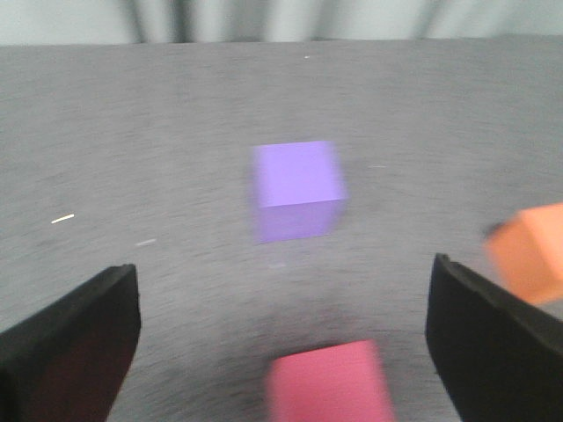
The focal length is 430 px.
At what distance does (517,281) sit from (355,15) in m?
0.356

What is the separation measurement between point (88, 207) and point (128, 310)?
30.8 cm

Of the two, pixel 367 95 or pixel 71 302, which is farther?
pixel 367 95

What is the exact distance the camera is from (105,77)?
1.511 feet

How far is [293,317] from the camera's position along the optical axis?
1.106ft

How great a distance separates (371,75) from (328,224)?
22.9cm

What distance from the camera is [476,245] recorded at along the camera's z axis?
393mm

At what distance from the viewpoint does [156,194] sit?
387 millimetres

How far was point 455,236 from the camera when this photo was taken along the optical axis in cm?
39.6

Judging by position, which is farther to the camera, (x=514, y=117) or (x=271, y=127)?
(x=514, y=117)

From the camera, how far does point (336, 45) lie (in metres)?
0.533

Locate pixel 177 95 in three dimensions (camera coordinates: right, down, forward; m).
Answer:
(-0.111, -0.102, 0.458)

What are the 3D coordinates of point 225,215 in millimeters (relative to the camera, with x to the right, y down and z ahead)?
(-50, 22, 382)

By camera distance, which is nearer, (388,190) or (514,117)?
(388,190)

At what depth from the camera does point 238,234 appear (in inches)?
14.69

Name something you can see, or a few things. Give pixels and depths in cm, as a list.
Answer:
- pinkish-red cube [330,384]: 25.8 cm
- orange cube [529,251]: 34.9 cm
- purple cube [296,189]: 33.3 cm

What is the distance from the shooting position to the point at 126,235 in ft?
1.189

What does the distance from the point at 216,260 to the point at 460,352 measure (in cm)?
28.4
